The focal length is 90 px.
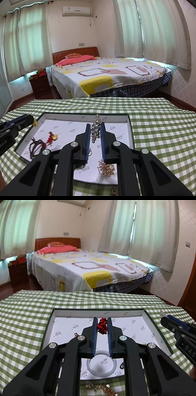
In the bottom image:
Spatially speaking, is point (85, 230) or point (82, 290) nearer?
point (82, 290)

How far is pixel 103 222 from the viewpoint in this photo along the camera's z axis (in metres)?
1.735

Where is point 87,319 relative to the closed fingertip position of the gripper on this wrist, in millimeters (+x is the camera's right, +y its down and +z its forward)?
(-43, 37, 174)

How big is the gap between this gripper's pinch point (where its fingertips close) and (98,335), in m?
0.144

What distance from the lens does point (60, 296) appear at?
1.340 feet

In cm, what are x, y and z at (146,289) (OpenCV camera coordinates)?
(93.9, -17.5, 163.2)

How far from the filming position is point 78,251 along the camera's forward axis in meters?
1.974

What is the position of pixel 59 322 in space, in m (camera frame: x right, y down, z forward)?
(-0.124, 0.078, 0.276)

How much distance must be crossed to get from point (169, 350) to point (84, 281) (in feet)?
1.542

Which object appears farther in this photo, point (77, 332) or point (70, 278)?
point (70, 278)

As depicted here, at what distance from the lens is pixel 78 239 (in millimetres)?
2419

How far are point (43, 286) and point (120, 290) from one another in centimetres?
95.8

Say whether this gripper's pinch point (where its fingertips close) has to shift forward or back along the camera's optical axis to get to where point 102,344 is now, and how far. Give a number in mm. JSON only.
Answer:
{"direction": "forward", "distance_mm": 98}

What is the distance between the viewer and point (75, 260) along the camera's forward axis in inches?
33.55

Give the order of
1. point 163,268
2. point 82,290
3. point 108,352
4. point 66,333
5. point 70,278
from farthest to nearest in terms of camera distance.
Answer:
point 163,268 → point 70,278 → point 82,290 → point 66,333 → point 108,352

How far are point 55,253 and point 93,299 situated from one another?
160.9 cm

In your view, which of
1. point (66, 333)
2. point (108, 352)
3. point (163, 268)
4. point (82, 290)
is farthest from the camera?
point (163, 268)

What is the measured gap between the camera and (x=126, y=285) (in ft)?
2.810

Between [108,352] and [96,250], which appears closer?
[108,352]

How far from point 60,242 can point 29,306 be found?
208.6 centimetres

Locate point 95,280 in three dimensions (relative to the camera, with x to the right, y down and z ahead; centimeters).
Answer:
(-1.2, -10.1, 53.1)

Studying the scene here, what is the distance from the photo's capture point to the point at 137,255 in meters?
1.459

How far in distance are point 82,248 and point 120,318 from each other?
9.064 ft

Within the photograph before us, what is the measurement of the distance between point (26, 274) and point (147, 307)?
217.3 cm

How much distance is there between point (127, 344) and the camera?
65mm

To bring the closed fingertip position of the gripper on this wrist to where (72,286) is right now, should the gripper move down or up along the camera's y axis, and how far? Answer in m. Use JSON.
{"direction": "up", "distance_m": 0.102}

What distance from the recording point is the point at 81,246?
2526 millimetres
